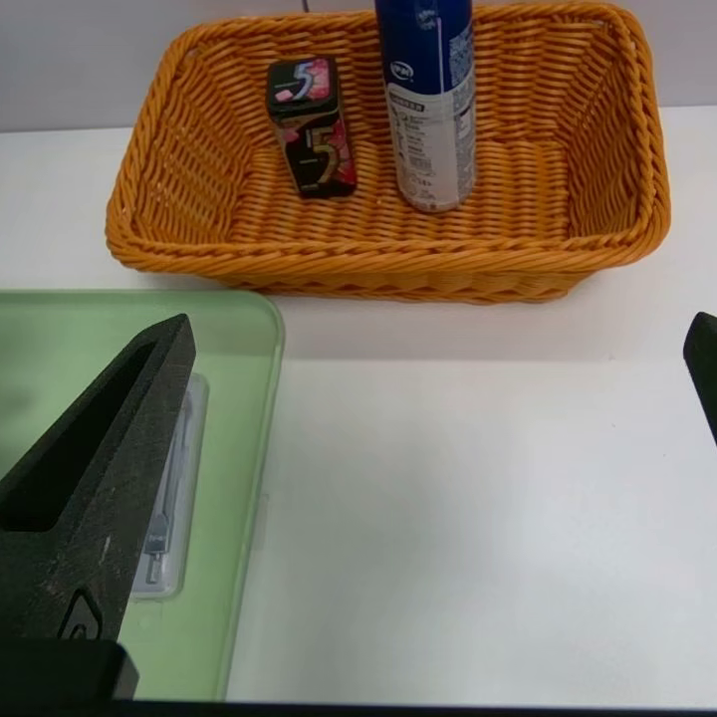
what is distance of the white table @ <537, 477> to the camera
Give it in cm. 34.3 cm.
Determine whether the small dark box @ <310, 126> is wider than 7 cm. No.
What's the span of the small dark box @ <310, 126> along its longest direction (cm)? My estimate is 8.7 cm.
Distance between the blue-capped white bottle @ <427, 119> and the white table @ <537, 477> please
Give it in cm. Best guess: 20.1 cm.
